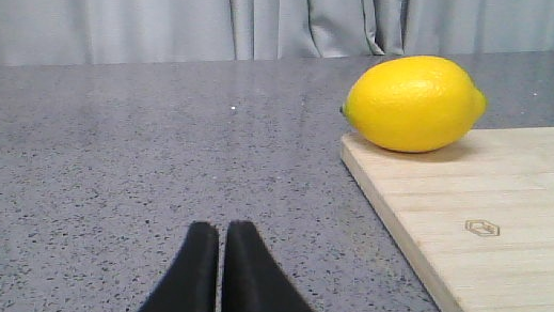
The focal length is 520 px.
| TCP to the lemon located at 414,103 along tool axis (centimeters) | 22.4 |
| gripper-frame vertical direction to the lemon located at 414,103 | down |
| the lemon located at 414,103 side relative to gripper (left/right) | right |
